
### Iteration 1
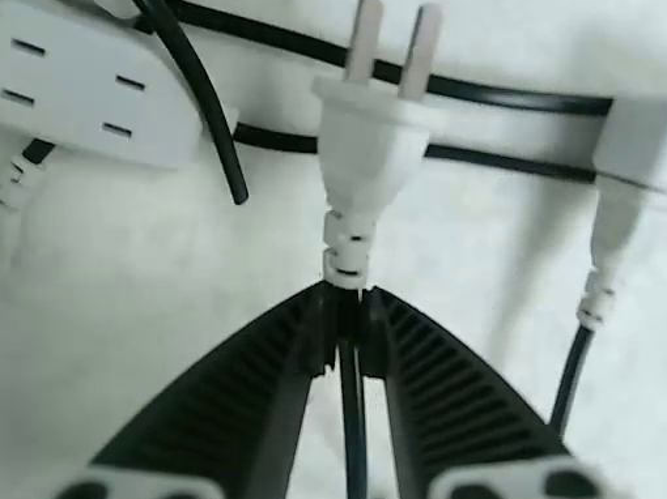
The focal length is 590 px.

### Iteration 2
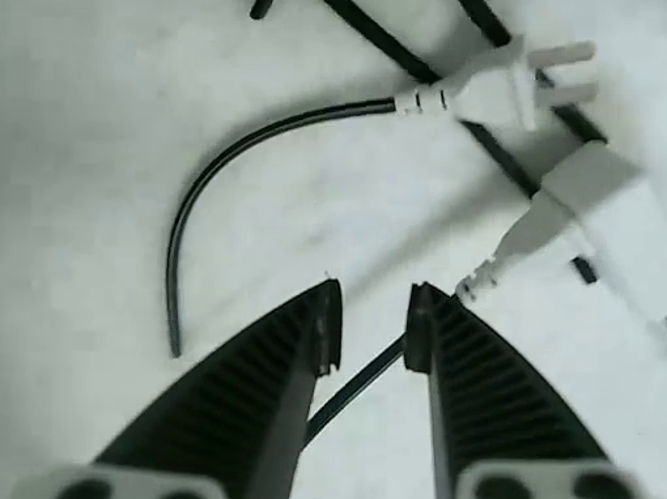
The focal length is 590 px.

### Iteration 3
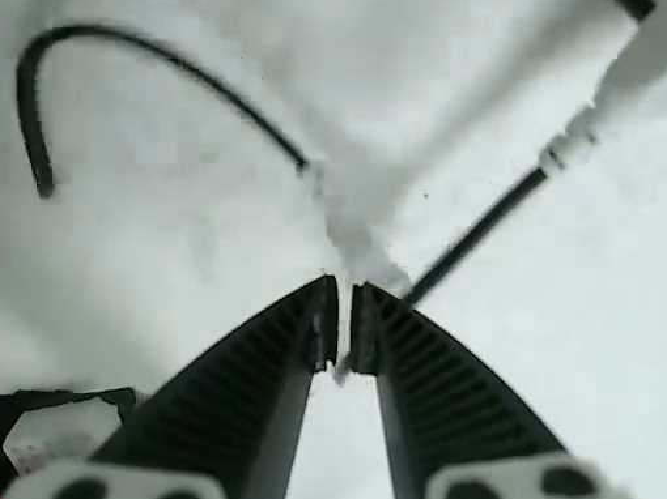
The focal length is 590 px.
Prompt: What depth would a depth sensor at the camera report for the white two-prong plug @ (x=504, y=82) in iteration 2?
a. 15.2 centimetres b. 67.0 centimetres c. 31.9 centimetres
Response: a

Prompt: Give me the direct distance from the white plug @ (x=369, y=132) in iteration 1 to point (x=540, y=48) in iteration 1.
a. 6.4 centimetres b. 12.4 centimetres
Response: a

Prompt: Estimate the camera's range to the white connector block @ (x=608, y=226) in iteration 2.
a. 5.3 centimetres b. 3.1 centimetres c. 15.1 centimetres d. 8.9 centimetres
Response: c

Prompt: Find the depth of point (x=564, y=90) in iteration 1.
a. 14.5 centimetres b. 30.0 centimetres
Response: a

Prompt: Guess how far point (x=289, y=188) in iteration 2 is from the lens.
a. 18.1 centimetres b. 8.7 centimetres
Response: a

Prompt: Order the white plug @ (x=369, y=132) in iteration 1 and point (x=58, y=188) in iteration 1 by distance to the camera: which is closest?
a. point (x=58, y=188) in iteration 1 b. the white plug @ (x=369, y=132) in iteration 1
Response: b

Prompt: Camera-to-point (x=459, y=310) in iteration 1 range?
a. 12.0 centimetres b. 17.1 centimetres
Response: b

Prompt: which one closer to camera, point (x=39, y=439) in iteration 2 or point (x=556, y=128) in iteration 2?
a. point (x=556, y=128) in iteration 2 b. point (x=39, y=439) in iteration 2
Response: a

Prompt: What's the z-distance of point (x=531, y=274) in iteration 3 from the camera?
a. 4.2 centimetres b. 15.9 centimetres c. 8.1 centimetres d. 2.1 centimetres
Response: b

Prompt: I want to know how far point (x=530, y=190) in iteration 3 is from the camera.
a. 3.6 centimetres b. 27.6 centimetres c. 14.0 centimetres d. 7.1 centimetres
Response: c

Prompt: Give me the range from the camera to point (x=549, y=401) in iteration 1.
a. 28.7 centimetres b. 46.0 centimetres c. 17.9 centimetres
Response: c

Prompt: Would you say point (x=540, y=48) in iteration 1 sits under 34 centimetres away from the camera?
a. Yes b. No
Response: a

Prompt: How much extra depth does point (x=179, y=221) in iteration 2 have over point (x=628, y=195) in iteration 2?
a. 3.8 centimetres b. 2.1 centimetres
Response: a

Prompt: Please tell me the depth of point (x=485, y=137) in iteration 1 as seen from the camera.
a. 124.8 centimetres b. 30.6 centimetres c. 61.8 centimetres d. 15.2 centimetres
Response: d

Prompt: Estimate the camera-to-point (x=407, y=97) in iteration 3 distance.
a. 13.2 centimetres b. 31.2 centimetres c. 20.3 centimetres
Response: a

